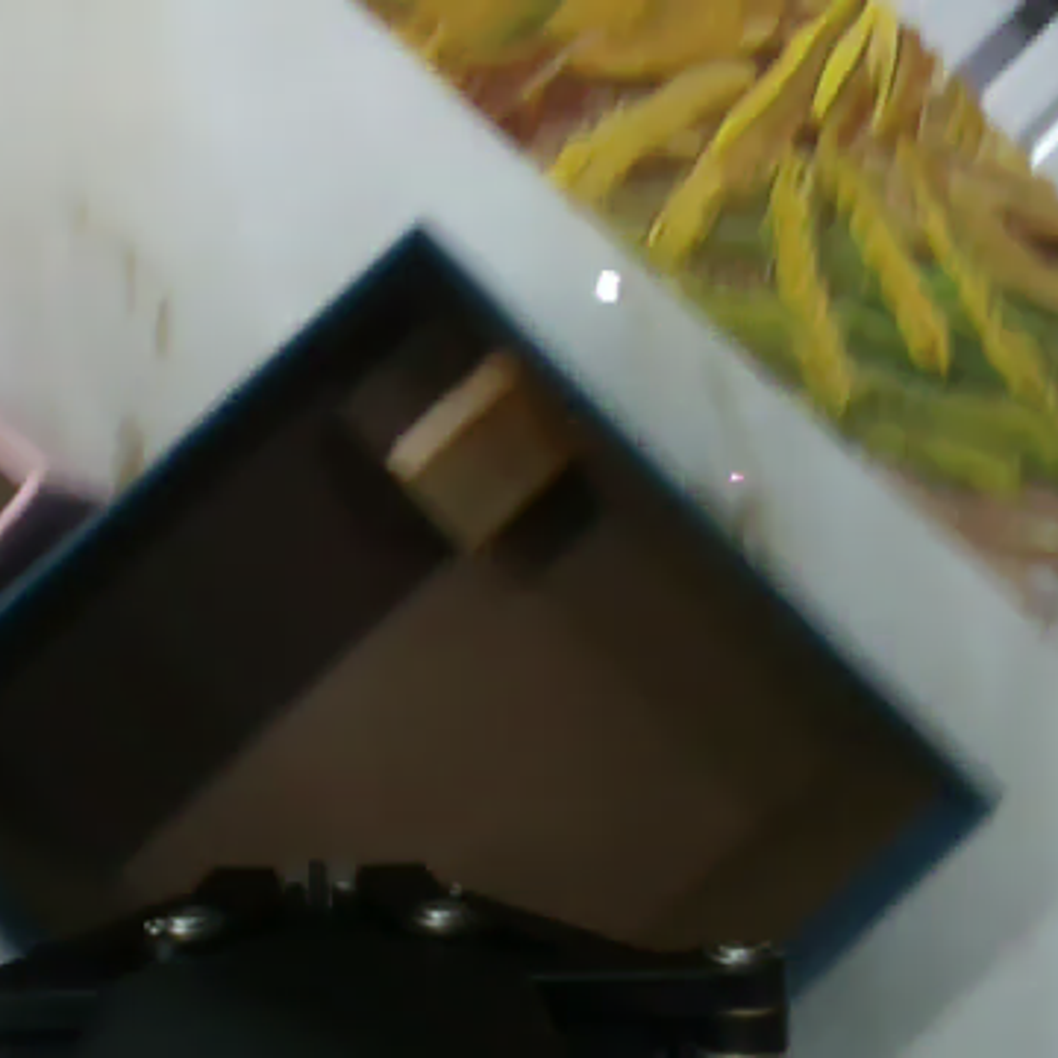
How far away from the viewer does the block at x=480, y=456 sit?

around 27.3 centimetres

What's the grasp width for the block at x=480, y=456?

around 3.2 centimetres

